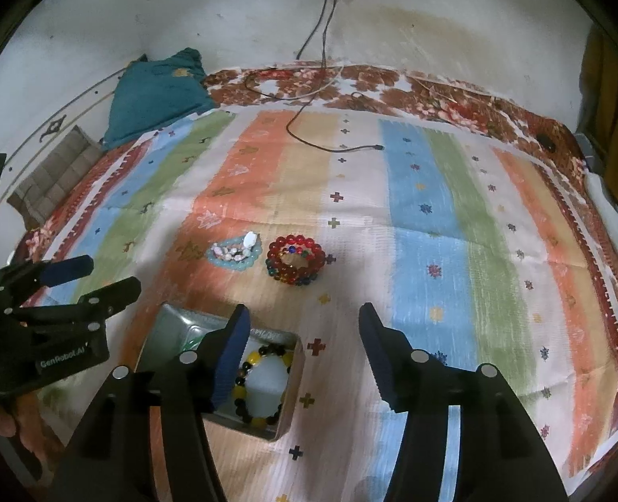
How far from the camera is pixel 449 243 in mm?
310

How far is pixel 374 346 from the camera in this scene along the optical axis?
0.304ft

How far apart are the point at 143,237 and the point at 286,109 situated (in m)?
0.485

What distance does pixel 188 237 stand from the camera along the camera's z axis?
33.2 cm

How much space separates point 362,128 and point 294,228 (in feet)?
1.116

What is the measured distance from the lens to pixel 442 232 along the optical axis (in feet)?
1.058

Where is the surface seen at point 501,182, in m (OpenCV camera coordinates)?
(0.436, -0.155, 0.411)

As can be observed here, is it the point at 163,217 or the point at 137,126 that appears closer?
the point at 163,217

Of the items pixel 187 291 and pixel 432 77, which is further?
pixel 432 77

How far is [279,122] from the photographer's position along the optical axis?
534mm

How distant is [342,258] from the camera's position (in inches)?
12.13

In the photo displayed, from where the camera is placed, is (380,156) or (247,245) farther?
(380,156)

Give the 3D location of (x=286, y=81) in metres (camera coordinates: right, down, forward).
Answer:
(-0.075, -0.580, 0.693)

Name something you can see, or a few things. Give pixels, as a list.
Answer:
- yellow-black bracelet (261, 383)
- tin (286, 412)

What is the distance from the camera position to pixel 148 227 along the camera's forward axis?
0.346 m

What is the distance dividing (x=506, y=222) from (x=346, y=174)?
314 mm

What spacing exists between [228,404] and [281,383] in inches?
2.44

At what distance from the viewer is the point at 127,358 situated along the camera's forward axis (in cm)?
21.2
